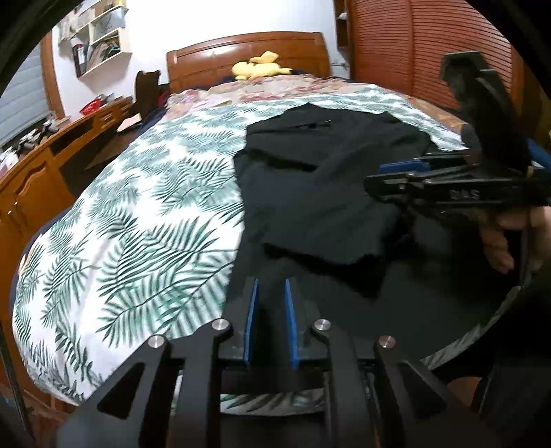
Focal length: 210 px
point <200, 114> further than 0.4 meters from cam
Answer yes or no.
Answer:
yes
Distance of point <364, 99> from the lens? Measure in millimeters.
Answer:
760 millimeters
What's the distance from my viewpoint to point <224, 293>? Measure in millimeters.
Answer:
160 millimeters
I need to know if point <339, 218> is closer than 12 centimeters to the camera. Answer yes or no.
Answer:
no
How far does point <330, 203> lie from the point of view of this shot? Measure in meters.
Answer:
0.20 meters
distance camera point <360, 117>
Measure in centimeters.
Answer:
49 centimeters
